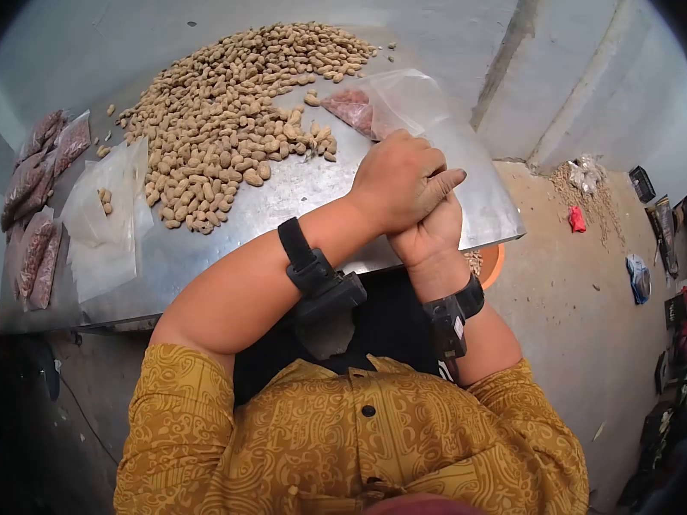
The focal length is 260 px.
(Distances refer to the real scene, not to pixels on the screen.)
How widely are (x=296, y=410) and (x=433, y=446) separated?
124 millimetres

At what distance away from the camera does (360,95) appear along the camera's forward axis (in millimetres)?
426

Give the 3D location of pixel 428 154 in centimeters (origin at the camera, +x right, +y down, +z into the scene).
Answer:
(8.0, -9.6, 22.5)

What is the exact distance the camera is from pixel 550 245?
4.507 ft

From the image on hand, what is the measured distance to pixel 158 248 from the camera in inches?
13.29

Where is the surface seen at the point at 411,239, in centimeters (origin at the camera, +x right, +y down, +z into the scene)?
(6.8, -1.8, 25.6)

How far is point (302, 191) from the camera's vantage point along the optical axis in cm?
37.6

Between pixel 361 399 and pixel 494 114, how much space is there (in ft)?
4.911

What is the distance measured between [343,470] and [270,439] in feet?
0.199

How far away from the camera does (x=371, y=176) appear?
23.7 cm

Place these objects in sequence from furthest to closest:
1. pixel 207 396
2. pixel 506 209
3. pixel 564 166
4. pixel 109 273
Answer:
pixel 564 166 → pixel 506 209 → pixel 109 273 → pixel 207 396

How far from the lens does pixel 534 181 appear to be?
5.093ft

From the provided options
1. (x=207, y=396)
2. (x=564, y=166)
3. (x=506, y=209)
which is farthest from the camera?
(x=564, y=166)

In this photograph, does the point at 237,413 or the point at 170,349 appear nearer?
the point at 170,349

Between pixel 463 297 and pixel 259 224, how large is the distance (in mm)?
278

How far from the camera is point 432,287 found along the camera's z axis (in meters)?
0.253

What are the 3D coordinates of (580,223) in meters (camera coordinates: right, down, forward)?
(1.903, -0.273, 1.449)

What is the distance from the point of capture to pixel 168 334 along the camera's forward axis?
18.1cm

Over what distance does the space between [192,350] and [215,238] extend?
0.662ft

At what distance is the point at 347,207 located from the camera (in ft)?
0.775

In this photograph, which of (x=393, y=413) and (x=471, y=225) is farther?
(x=471, y=225)

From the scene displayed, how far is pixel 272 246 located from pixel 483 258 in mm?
1161

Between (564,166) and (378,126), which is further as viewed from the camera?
(564,166)
